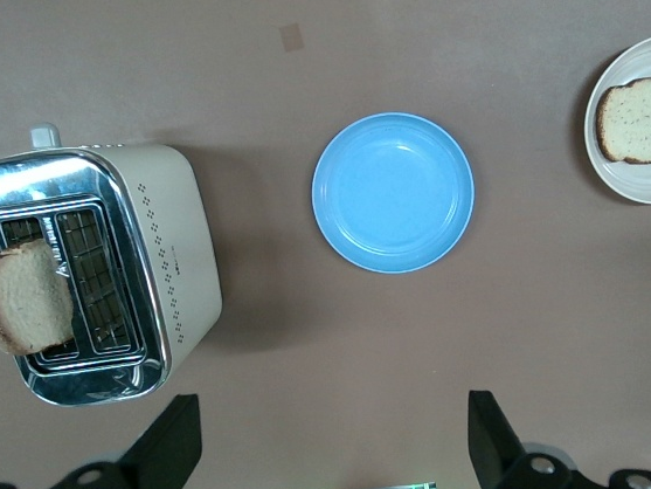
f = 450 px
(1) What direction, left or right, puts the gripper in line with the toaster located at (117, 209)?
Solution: Left
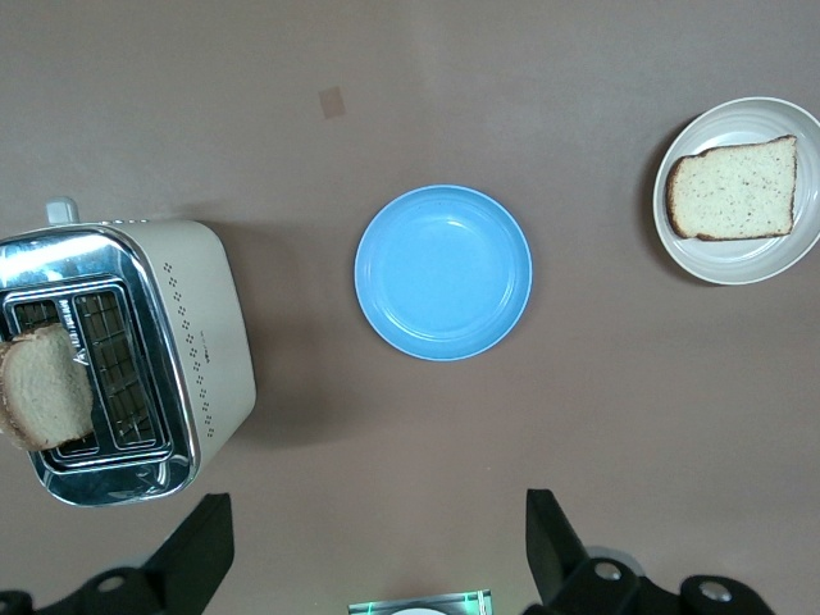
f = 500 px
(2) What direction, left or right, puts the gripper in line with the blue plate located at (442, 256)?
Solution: Right
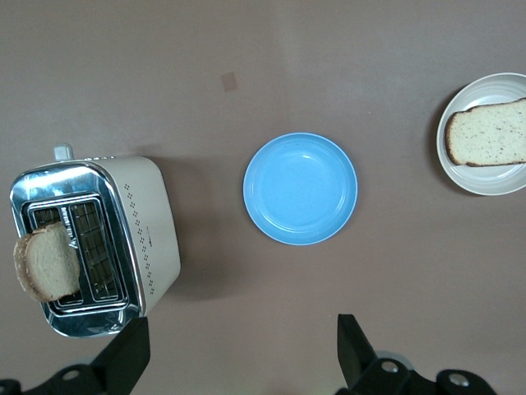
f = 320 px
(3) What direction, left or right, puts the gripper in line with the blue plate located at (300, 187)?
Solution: Right
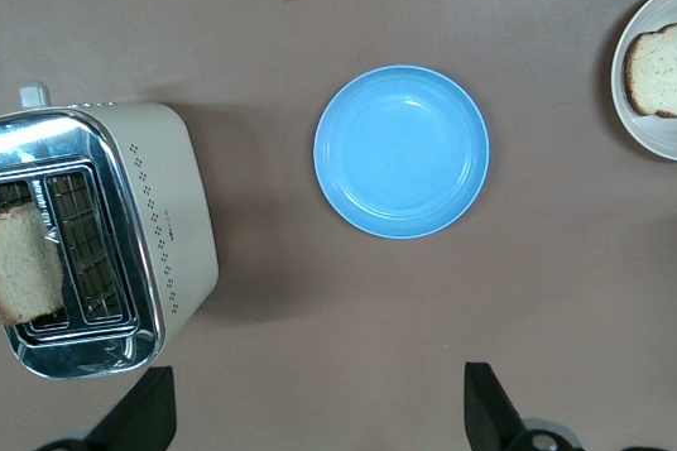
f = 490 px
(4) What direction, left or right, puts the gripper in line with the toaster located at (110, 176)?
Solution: Left
